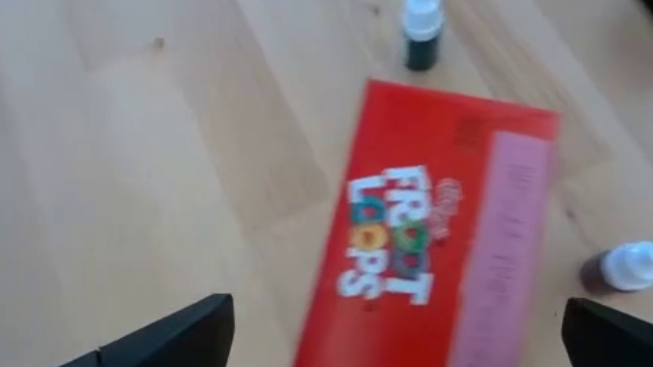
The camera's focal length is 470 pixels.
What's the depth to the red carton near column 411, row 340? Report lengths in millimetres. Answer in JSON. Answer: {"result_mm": 88}
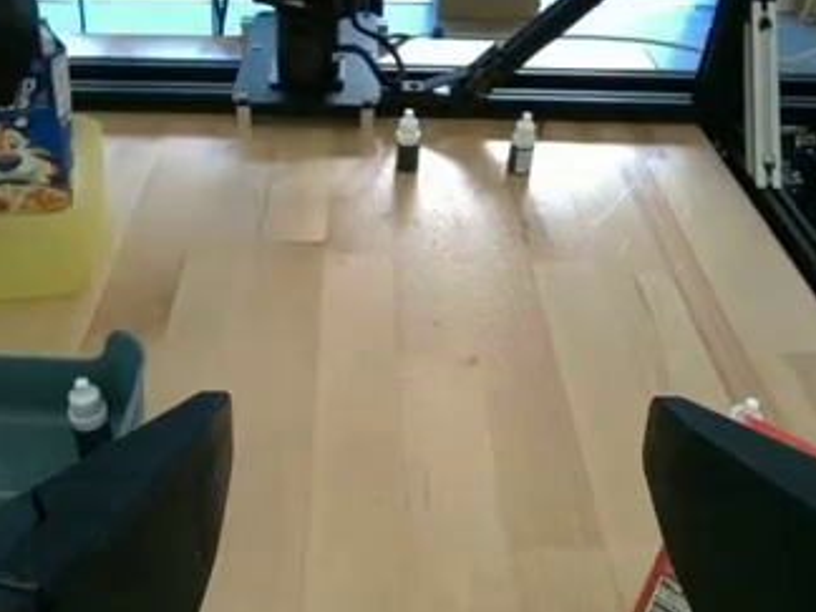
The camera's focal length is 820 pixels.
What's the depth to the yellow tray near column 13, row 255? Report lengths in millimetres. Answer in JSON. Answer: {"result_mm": 493}
